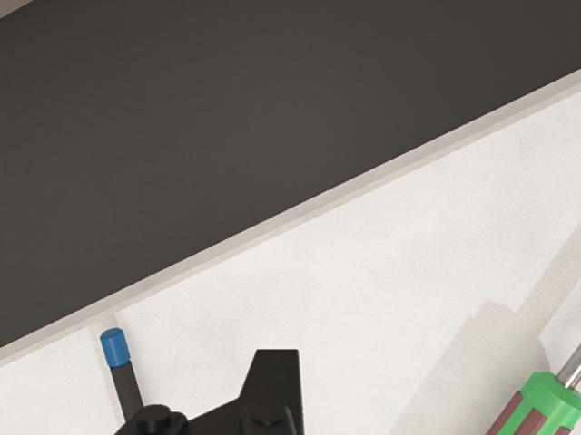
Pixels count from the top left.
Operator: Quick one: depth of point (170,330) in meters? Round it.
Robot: Around 0.19m
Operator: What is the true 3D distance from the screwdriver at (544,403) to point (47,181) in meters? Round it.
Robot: Around 0.86m
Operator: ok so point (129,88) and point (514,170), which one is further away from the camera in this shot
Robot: Point (129,88)
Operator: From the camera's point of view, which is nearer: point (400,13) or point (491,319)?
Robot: Point (491,319)
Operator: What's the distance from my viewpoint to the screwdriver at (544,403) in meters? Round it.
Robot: Around 0.17m
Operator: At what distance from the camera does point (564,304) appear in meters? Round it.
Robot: Around 0.18m
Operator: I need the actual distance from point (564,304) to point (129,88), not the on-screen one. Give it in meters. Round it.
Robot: Around 0.79m
